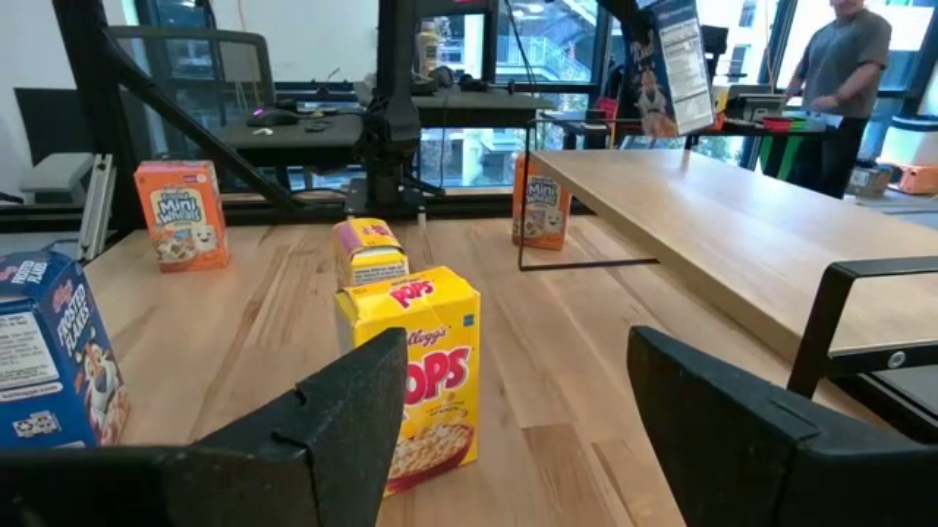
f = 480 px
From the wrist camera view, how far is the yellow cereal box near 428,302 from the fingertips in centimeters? approximately 14.9 centimetres
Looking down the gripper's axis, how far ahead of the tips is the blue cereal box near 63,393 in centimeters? approximately 12.3 centimetres
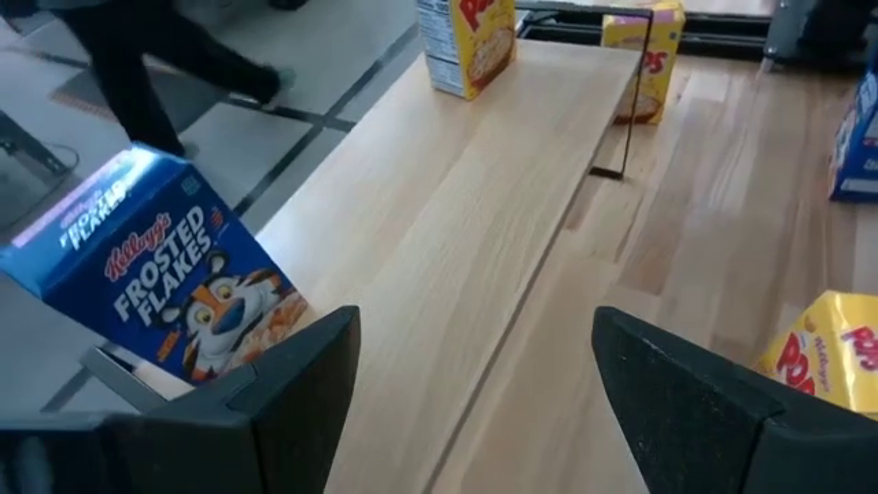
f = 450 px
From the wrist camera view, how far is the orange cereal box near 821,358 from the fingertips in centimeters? approximately 24.0 centimetres
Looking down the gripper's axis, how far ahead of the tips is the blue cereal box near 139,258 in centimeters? approximately 6.9 centimetres
